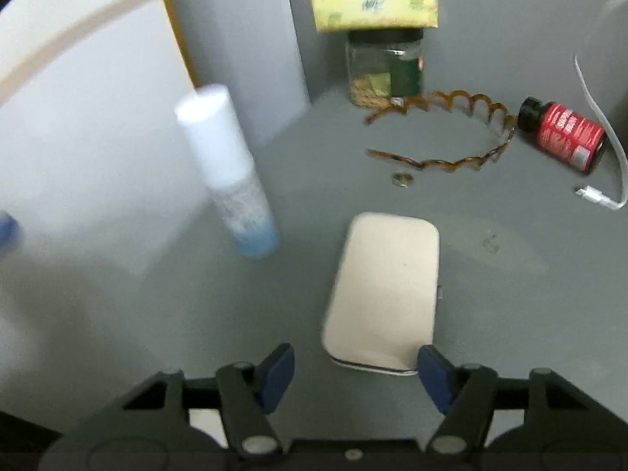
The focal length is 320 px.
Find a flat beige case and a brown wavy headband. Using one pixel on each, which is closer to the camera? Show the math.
Flat beige case: at (385, 290), depth: about 21.3 cm
Brown wavy headband: at (448, 129), depth: about 32.7 cm
Depths: 21.3 < 32.7
Closer to the camera: flat beige case
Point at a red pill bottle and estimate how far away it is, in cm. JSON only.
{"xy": [563, 134], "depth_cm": 25.6}
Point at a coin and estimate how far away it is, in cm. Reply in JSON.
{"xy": [402, 179], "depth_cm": 28.7}
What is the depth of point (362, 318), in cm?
20.5
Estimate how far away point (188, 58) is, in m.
0.30
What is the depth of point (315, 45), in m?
0.41
